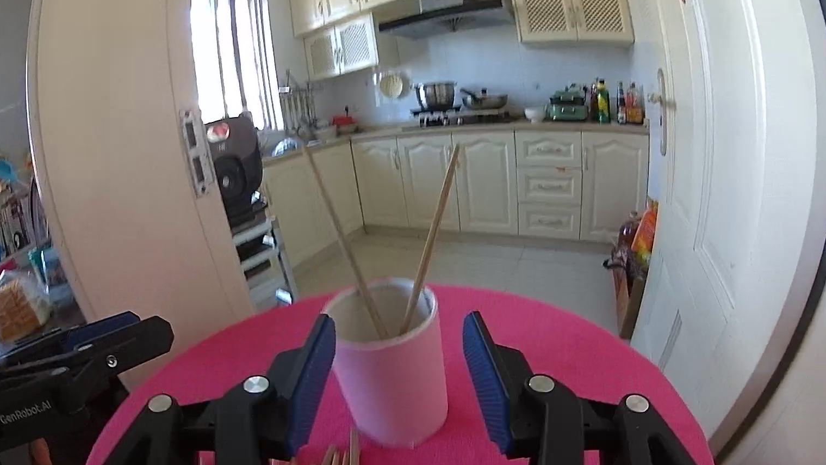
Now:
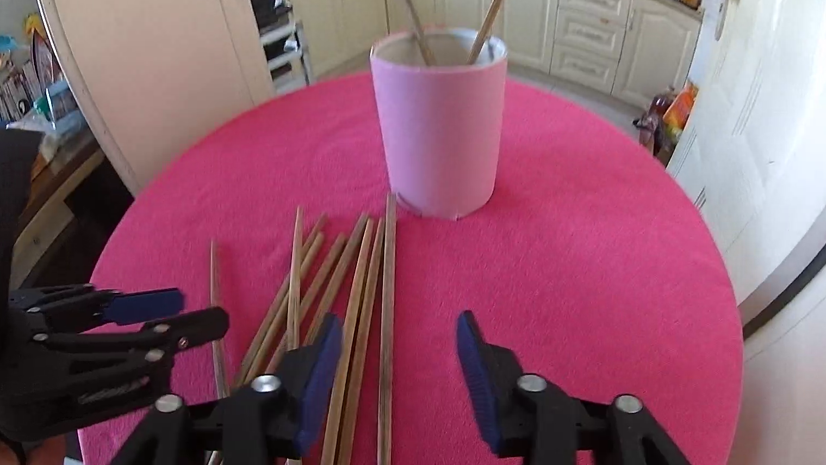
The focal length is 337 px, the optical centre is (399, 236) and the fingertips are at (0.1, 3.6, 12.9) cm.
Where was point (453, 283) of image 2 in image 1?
out of view
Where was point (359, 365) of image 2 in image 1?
out of view
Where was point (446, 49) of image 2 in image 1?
[386, 307]
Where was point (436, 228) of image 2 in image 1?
[395, 456]
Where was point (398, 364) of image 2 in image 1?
out of view
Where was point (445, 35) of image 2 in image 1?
[387, 286]
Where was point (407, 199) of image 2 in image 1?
[368, 435]
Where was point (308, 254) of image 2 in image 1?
out of view
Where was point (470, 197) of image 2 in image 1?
[425, 425]
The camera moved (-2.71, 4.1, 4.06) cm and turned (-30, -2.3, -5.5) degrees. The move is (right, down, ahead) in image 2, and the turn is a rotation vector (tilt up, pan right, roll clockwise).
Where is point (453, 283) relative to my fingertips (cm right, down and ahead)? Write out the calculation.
Same point in image 1: out of view, so can't triangulate
Estimated depth ≈ 19.6 cm
Right of the camera = (x - centre x) × depth / focal length = (453 - 399) × 19.6 / 337 = 3.1 cm
Down from the camera = (y - centre y) × depth / focal length = (283 - 236) × 19.6 / 337 = 2.7 cm
From the fingertips = (right, down, depth) - fingertips = (3.1, 2.7, 19.6) - (0.1, 3.6, 12.9) = (3.0, -0.9, 6.7) cm
Would the fingertips close on that exact spot? no
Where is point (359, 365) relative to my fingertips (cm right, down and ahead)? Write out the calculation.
Same point in image 1: out of view, so can't triangulate
Estimated depth ≈ 16.4 cm
Right of the camera ≈ -2.1 cm
Down from the camera ≈ 6.7 cm
From the fingertips = (right, down, depth) - fingertips = (-2.1, 6.7, 16.4) - (0.1, 3.6, 12.9) = (-2.2, 3.1, 3.5) cm
Would the fingertips close on that exact spot? no
